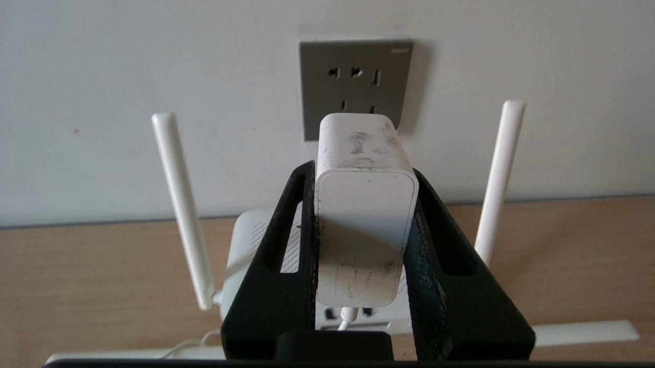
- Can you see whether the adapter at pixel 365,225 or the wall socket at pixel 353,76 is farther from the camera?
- The wall socket
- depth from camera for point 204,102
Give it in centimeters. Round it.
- 28 centimeters
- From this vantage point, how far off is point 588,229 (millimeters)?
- 359 millimeters
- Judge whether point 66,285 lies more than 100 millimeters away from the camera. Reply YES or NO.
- YES
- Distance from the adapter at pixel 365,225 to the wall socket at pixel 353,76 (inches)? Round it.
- 7 inches
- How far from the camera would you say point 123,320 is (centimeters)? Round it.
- 28 centimeters
